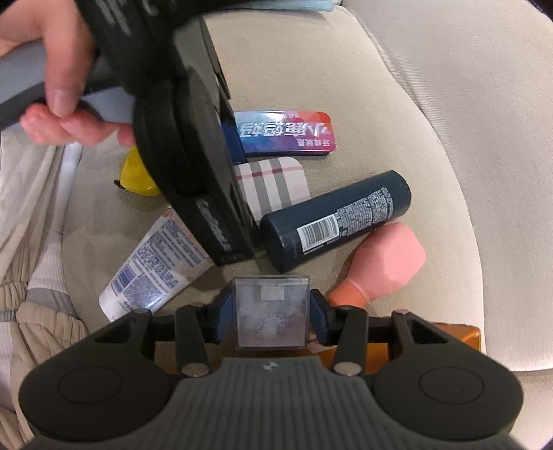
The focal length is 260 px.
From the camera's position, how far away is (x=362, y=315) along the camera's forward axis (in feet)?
0.29

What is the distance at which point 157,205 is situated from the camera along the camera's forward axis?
0.578 ft

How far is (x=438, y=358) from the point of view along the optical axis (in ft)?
0.17

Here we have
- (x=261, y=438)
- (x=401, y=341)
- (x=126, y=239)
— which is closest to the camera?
(x=261, y=438)

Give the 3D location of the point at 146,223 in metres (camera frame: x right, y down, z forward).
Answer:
(-0.100, -0.010, 0.174)

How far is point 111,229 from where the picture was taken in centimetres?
17.4

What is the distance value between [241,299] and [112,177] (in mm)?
156

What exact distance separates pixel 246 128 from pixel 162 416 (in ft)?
0.53

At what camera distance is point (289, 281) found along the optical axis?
127mm

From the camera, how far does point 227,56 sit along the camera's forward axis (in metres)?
0.18

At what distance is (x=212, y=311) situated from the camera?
0.330 feet

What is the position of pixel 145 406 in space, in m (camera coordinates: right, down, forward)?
(-0.028, 0.036, 0.040)

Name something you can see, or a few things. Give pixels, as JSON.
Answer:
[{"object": "white tube", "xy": [156, 267]}, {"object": "clear plastic box", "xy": [271, 312]}]

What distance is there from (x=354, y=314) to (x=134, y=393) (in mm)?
77

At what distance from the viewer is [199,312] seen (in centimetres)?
9.6

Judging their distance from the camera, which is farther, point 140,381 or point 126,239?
point 126,239

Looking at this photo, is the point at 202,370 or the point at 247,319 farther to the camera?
the point at 247,319

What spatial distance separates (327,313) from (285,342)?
37 millimetres
